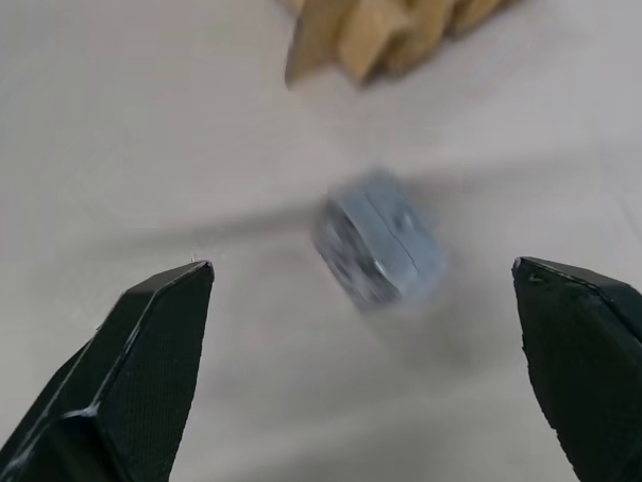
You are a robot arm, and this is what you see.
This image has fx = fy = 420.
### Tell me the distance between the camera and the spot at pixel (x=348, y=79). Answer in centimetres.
roughly 19.5 cm

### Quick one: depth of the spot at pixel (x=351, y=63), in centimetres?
roughly 17.5 cm

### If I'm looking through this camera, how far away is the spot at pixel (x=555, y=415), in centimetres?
roughly 8.0 cm

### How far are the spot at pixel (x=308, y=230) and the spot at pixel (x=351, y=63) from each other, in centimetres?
roughly 7.3 cm

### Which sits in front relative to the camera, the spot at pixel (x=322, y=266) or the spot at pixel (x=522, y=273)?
the spot at pixel (x=522, y=273)

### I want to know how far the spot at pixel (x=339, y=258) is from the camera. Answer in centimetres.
roughly 15.2 cm

